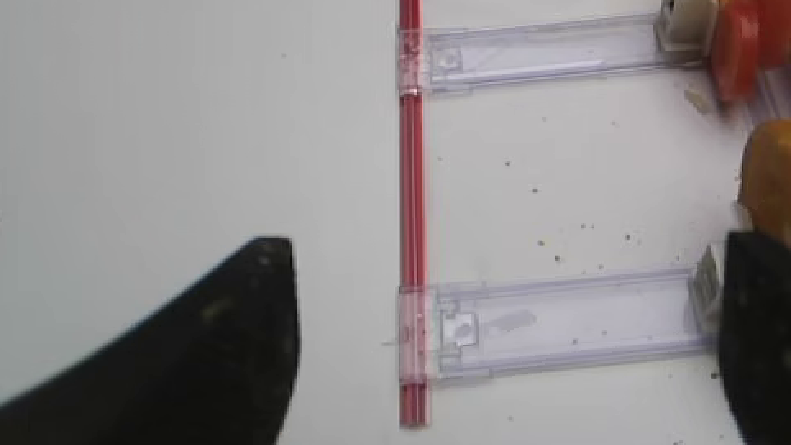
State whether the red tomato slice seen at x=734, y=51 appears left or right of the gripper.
Right.
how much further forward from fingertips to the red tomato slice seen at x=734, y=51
23 cm.
